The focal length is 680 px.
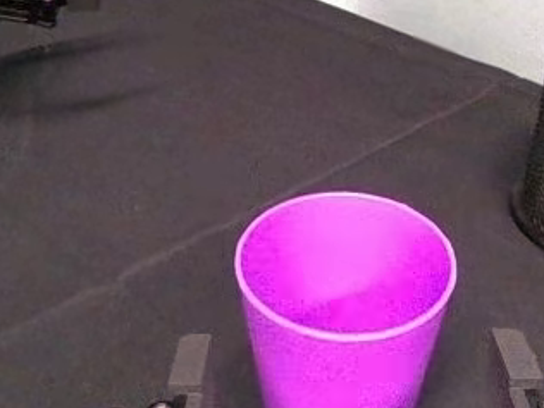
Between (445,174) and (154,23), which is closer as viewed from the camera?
(445,174)

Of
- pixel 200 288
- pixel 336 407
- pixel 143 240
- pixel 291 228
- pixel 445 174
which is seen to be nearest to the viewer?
pixel 336 407

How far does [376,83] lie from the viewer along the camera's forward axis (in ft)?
1.554

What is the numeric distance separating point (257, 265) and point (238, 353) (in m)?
0.077

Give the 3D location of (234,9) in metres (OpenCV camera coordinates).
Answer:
(-0.033, -0.175, 0.598)

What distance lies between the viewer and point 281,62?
0.506 metres

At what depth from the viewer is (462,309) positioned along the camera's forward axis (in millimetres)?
292

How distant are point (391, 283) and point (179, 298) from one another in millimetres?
109

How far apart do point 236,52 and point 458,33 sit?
1.429ft

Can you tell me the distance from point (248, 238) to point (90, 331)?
0.115 metres

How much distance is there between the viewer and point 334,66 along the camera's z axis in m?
0.499

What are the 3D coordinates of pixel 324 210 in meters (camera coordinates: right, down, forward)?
(0.017, 0.002, 0.218)

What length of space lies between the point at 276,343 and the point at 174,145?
0.243 metres

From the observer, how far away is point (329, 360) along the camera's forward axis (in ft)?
0.569

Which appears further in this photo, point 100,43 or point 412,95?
point 100,43

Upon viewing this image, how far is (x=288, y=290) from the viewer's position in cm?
22.8

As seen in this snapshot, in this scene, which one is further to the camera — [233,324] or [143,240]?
[143,240]

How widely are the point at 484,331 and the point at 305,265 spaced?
99 mm

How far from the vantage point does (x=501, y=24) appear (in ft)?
2.585

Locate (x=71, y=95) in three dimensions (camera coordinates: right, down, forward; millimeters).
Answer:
(-135, -74, 460)

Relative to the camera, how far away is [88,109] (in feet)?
1.454

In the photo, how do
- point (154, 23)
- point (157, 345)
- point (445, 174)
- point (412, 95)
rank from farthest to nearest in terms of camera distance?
point (154, 23)
point (412, 95)
point (445, 174)
point (157, 345)

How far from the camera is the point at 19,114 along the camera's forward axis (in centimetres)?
43.9
